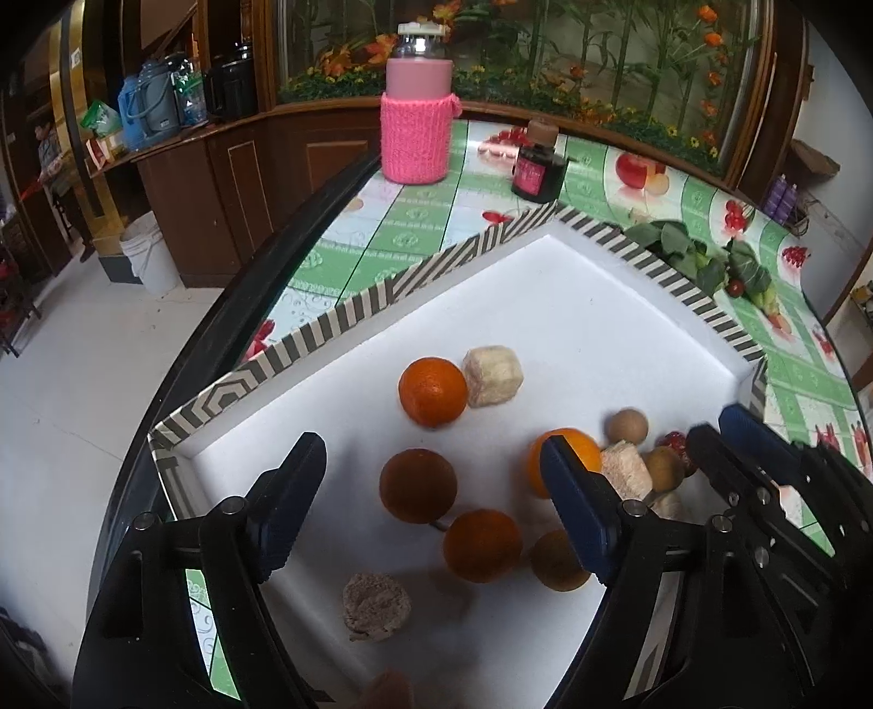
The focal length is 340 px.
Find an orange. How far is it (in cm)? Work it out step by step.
Location: (432, 390)
Edges: (420, 358), (445, 425)
Size in pixels = sqrt((445 - 420)^2 + (425 - 358)^2) = 72 px
True size: about 3.2 cm
Depth = focal length * true size / size in pixels = 340 * 3.2 / 72 = 15.1 cm
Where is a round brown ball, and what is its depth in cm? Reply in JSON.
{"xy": [629, 427], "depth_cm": 15.2}
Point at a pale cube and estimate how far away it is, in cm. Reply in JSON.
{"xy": [492, 377], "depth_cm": 15.1}
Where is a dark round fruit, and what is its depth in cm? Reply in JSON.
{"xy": [418, 486], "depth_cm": 11.8}
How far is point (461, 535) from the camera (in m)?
0.112
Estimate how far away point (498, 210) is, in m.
0.317
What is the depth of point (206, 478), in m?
0.131
